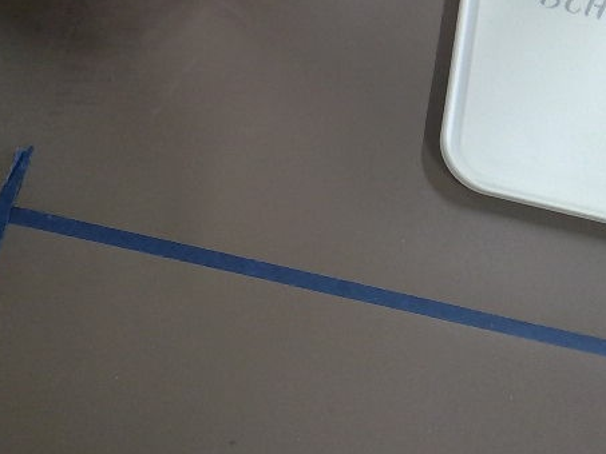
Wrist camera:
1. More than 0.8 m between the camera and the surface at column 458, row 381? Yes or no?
No.
